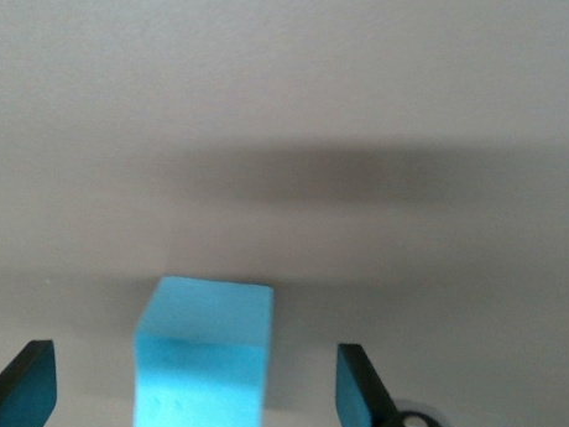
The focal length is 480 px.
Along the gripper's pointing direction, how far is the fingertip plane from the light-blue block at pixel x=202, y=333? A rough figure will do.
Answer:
0.05 m
